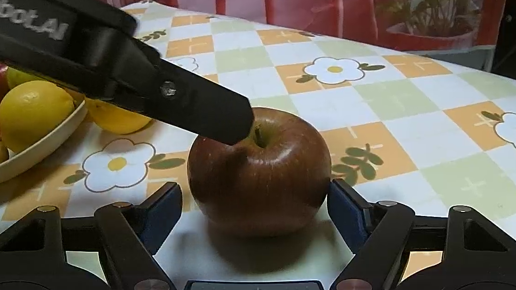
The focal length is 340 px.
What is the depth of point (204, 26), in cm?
45.2
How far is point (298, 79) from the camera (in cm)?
30.2
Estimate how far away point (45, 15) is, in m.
0.062
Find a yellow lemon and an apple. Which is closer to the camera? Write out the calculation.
Yellow lemon: pixel (35, 106), depth ≈ 20.7 cm
Apple: pixel (265, 184), depth ≈ 12.1 cm
Depths: 12.1 < 20.7
Closer to the camera: apple
